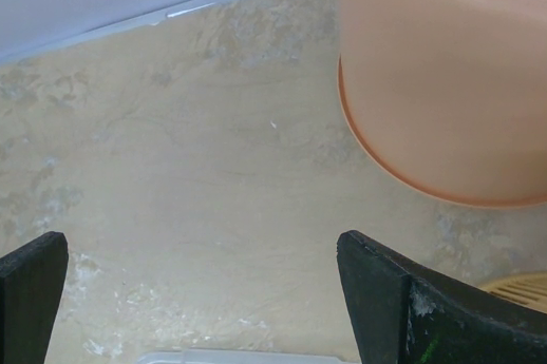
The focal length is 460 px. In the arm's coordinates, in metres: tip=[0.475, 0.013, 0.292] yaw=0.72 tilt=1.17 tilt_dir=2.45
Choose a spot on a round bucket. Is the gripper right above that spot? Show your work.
Round bucket: pixel (489, 68)
Going straight down, the gripper lands at: (315, 279)
Error right in the image ≈ 0.101 m
Error up in the image ≈ 0.068 m
Image right, in the arm's axes = (cos(yaw), sin(yaw)) = (cos(0.72), sin(0.72)) = (0.752, 0.659)
Image up, in the arm's axes = (-sin(yaw), cos(yaw)) = (-0.659, 0.752)
Move = error right · image right + error up · image up = 0.101 · (0.752, 0.659) + 0.068 · (-0.659, 0.752) = (0.031, 0.118) m
Target = tip + move = (0.475, 0.013) + (0.031, 0.118) = (0.506, 0.131) m
Length of the move = √(0.031² + 0.118²) = 0.122 m
Lined up (within 0.02 m)? 0.122 ≥ 0.02, so no
